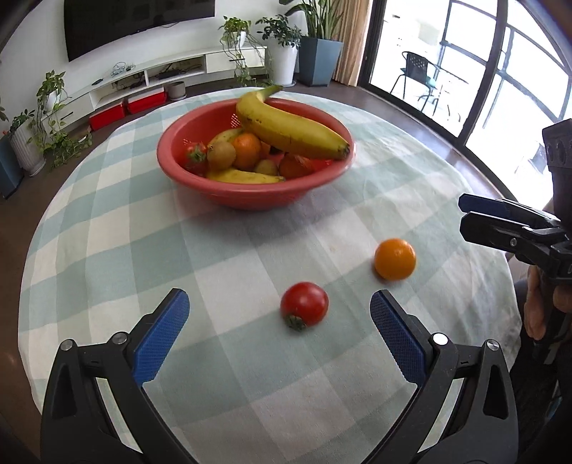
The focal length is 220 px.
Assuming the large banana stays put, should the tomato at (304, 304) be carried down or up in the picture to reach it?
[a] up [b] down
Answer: a
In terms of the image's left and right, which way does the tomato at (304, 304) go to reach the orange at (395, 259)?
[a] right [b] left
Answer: a
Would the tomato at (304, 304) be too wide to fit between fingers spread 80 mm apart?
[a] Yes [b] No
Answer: b
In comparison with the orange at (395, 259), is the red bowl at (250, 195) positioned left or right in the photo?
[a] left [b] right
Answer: a
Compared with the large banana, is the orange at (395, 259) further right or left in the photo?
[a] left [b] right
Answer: b
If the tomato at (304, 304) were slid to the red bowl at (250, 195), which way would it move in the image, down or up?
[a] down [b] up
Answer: b
